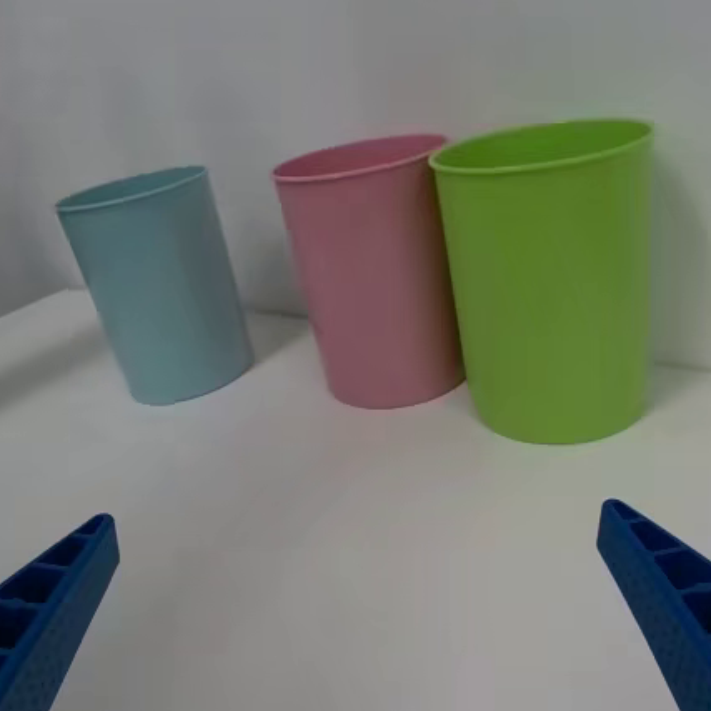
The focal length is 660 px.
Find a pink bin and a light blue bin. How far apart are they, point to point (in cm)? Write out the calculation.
Pink bin: at (368, 245), depth ≈ 51.9 cm
Light blue bin: at (160, 272), depth ≈ 62.2 cm
Gap in the image plane ≈ 19.5 cm
Depth gap = 62.2 − 51.9 = 10.3 cm
Straight-line distance = √(gap in the image plane² + depth gap²) = √(19.5² + 10.3²) = 22.1 cm
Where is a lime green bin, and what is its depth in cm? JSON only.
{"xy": [551, 257], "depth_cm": 42.9}
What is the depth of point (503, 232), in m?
0.432
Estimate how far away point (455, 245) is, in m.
0.478
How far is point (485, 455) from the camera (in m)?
0.518
